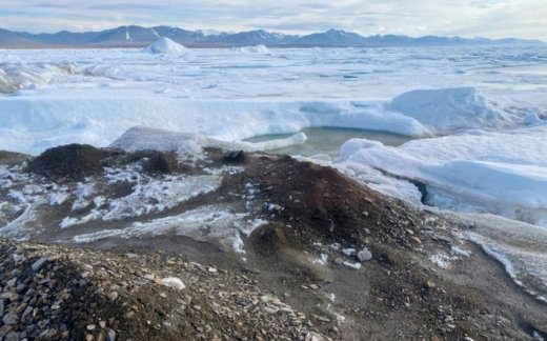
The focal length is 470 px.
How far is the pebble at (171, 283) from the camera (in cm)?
434.0
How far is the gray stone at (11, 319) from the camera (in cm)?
354.9
